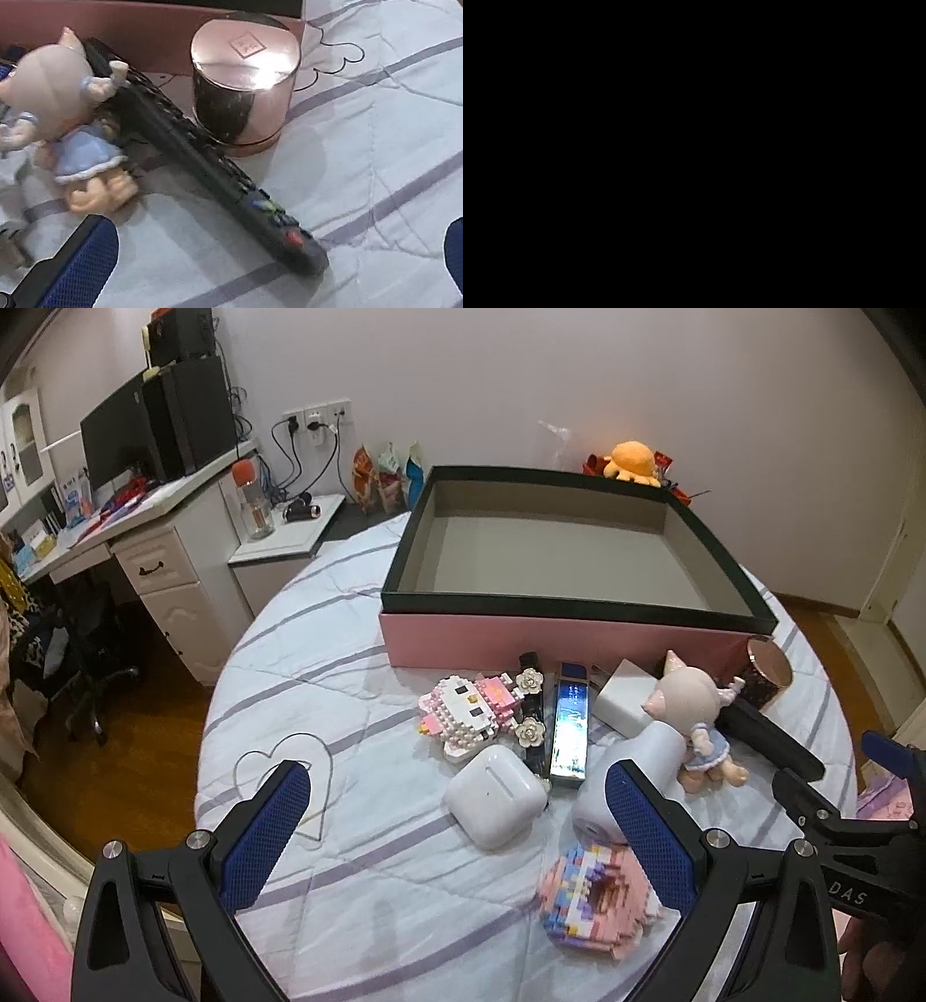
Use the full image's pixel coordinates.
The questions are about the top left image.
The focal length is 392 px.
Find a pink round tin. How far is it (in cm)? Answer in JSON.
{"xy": [245, 81], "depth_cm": 15.0}
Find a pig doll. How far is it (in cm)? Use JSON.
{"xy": [65, 113], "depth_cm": 14.1}
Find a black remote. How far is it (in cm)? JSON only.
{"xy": [211, 151], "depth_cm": 14.8}
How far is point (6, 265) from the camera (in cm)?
13.1
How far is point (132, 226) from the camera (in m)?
0.154
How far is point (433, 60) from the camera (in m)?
0.238
